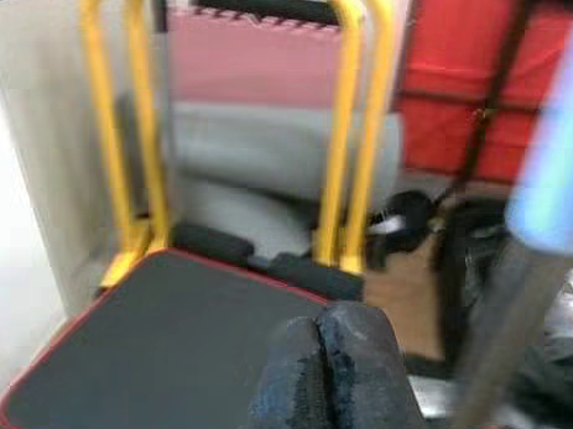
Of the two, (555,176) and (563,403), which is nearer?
(555,176)

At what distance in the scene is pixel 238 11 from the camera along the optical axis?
4.200 feet

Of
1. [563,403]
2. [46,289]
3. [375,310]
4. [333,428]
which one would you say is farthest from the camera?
[46,289]

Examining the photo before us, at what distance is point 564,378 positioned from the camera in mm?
858

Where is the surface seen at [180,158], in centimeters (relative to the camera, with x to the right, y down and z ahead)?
(-23.3, -12.3, 111.9)

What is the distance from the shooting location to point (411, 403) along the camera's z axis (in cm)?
7.1

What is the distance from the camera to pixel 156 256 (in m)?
0.65

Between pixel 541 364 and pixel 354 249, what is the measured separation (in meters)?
0.54

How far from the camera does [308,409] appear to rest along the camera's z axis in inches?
2.73

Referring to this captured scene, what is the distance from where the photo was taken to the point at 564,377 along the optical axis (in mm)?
863

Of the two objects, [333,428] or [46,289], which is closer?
[333,428]

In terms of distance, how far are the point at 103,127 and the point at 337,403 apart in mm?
1099

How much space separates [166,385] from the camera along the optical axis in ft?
1.63

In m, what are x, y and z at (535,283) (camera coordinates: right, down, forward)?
(0.060, 0.017, 0.120)

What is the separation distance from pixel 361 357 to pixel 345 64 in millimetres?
966

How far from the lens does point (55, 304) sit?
103.5 cm
